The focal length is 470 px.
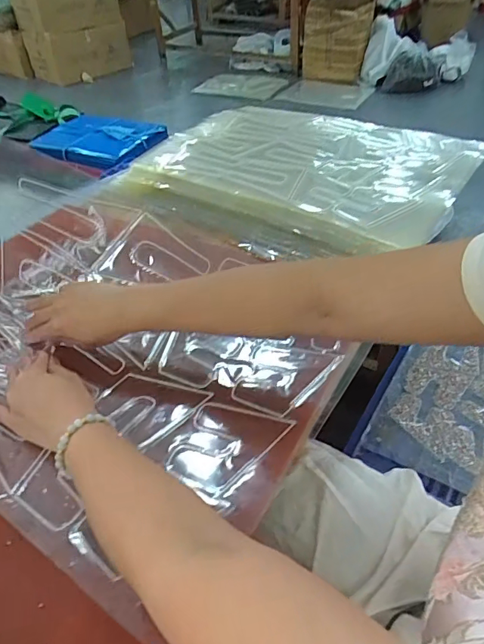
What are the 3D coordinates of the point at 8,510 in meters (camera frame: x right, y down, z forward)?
(-0.217, 0.176, 0.446)

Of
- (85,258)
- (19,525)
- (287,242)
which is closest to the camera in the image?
(19,525)

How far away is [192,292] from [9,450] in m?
0.251

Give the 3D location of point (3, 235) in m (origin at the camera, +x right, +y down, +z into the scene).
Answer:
(-0.853, -0.310, 1.693)

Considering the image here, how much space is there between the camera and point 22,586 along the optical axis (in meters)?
0.399

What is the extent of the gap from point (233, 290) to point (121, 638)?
0.304 metres

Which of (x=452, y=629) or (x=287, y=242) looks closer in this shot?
(x=452, y=629)

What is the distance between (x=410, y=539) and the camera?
478 mm

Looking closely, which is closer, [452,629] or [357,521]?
[452,629]

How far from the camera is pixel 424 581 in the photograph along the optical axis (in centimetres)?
46.3

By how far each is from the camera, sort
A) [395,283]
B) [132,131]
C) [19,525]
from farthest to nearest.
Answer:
[132,131]
[19,525]
[395,283]

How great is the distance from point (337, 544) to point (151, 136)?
2222 millimetres

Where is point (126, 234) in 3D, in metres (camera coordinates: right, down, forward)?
(-0.164, -0.125, 0.666)

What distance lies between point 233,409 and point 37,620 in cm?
24.8

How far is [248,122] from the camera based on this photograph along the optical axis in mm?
1038

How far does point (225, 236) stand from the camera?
0.785 m

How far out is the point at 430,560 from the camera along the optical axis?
0.470 meters

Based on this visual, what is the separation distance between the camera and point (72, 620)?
0.376m

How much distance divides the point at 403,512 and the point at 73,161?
2.164 m

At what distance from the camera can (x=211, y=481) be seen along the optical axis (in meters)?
0.463

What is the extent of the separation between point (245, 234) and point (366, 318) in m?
0.409

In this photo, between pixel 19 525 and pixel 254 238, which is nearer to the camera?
pixel 19 525

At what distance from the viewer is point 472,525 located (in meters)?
0.292
